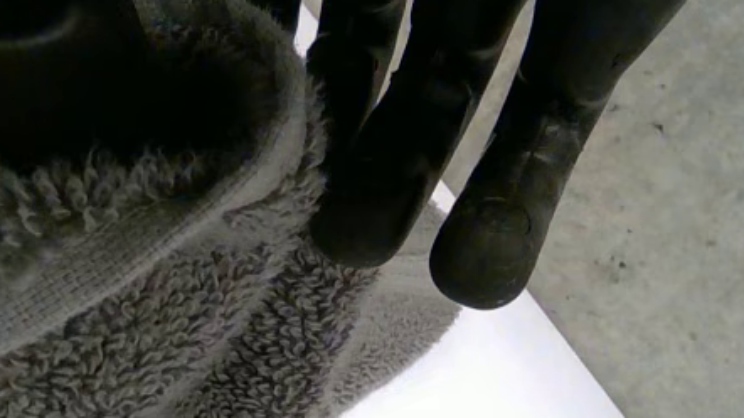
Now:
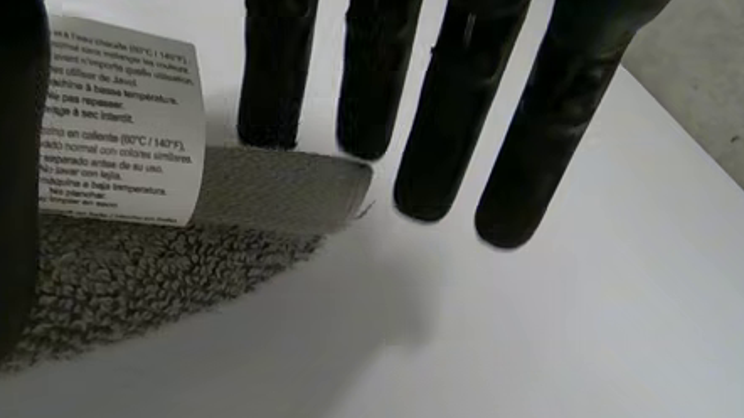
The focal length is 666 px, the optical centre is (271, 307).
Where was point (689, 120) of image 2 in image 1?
out of view
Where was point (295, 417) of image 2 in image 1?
out of view
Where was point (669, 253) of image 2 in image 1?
out of view
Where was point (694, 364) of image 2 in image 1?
out of view
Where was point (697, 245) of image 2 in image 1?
out of view
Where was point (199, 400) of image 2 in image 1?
out of view
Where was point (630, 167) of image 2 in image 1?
out of view
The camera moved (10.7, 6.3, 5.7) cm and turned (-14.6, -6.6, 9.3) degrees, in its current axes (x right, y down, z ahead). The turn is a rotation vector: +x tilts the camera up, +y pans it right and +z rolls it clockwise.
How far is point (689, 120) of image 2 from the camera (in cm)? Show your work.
In image 1: out of view, so can't triangulate
Depth ≈ 48.0 cm
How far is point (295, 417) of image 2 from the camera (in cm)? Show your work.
In image 1: out of view, so can't triangulate
Depth ≈ 15.1 cm
